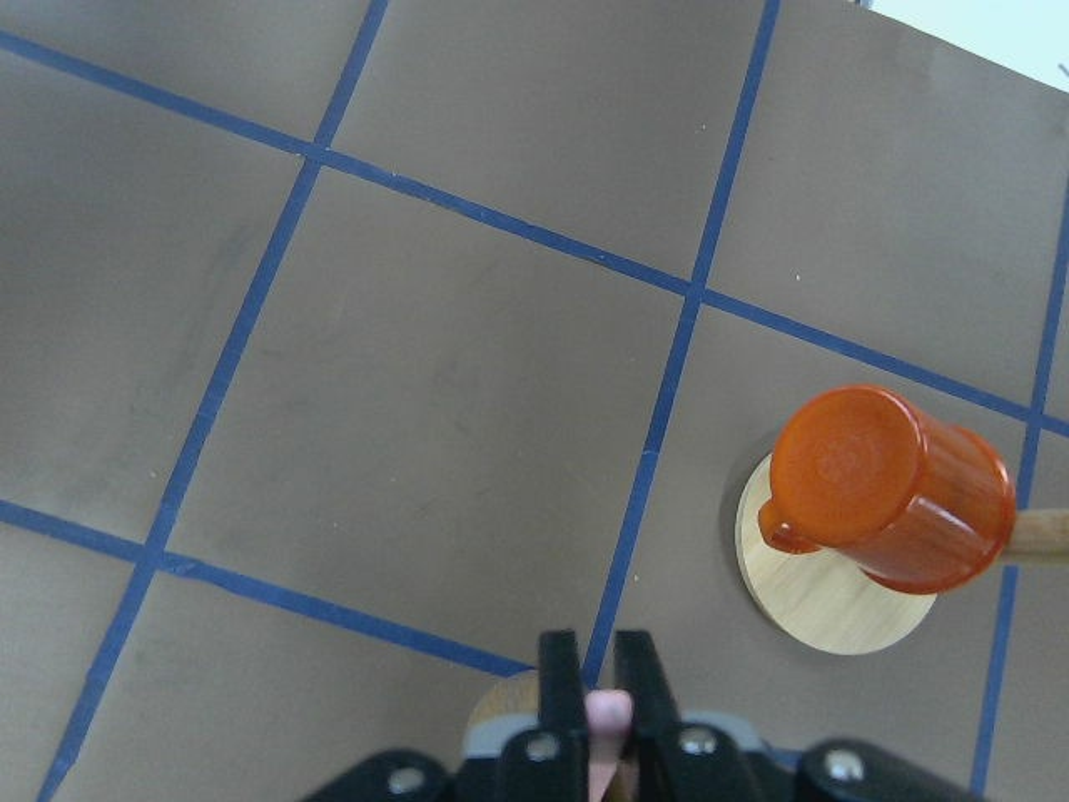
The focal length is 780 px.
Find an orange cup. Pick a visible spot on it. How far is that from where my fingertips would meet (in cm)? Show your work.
Where the fingertips would meet: pixel (595, 680), depth ≈ 16.0 cm
Orange cup: pixel (904, 492), depth ≈ 27.9 cm
Ahead = object depth - fingertip depth = 27.9 - 16.0 = 11.9 cm
Right of the fingertips ≈ 12.0 cm
Down from the fingertips ≈ -2.5 cm
Distance = √(ahead² + right² + down²) = √(11.9² + 12.0² + (-2.5)²) = 17.1 cm
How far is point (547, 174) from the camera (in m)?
0.469
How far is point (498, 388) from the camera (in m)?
0.441
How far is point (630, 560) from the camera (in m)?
0.435
